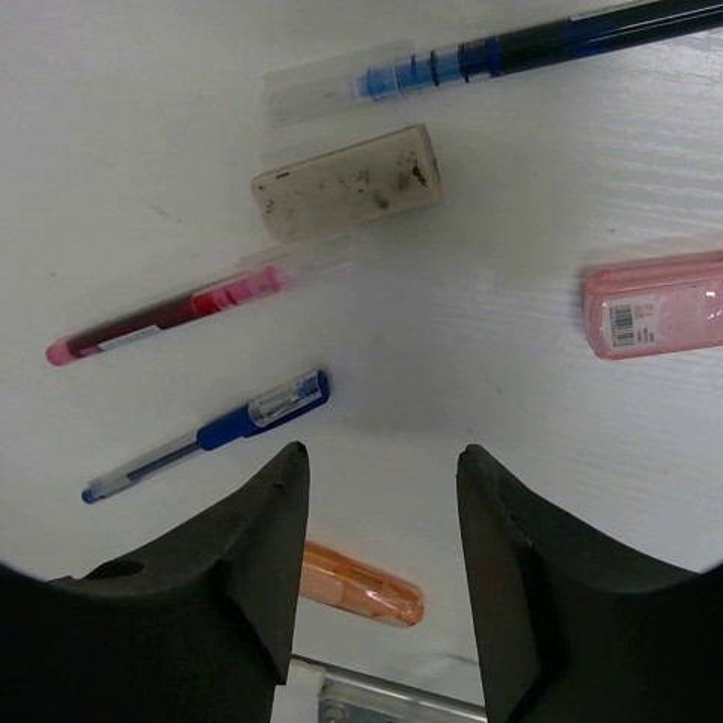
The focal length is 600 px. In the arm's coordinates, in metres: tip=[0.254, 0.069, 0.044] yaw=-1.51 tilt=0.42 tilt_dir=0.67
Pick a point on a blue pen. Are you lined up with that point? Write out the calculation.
Blue pen: pixel (308, 392)
Where the gripper would land: (428, 345)
Offset right in the picture ≈ -0.043 m
Offset up in the picture ≈ -0.022 m
Picture right, in the arm's axes = (cos(yaw), sin(yaw)) = (cos(-1.51), sin(-1.51)) = (0.061, -0.998)
Picture up, in the arm's axes = (-sin(yaw), cos(yaw)) = (0.998, 0.061)
Move = offset right × picture right + offset up × picture up = -0.043 × (0.061, -0.998) + (-0.022) × (0.998, 0.061) = (-0.025, 0.042) m
Target = tip + move = (0.254, 0.069) + (-0.025, 0.042) = (0.229, 0.111) m
Distance to move = √((-0.025)² + 0.042²) = 0.049 m
Lined up (within 0.02 m)? 0.049 ≥ 0.02, so no
